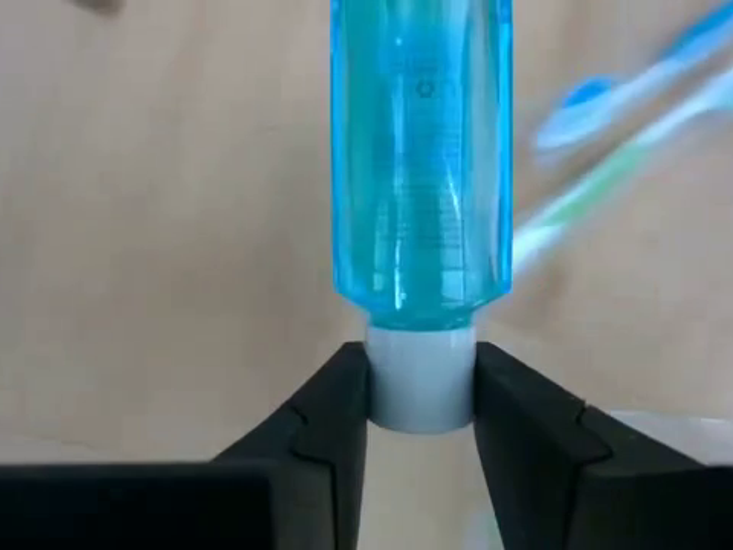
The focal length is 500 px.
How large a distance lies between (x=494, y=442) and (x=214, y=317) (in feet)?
0.30

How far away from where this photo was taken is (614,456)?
0.06 m

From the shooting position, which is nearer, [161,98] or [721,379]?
[161,98]

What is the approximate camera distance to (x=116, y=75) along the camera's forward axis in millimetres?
134

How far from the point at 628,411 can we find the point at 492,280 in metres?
0.14

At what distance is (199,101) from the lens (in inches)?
5.53

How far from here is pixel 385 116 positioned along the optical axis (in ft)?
0.27

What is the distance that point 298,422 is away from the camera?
6.8 cm

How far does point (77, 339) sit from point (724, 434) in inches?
9.51

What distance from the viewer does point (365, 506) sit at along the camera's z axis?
0.16m

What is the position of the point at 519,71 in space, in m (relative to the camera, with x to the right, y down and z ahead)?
(0.053, -0.070, 0.169)

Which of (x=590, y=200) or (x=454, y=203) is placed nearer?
(x=454, y=203)

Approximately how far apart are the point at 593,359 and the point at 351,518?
137 mm

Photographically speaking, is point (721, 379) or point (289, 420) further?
point (721, 379)

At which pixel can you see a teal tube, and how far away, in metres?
(422, 153), 0.081 metres

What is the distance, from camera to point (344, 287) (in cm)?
8.9

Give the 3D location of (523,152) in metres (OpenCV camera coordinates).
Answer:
(0.054, -0.042, 0.170)

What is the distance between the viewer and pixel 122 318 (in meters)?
0.14
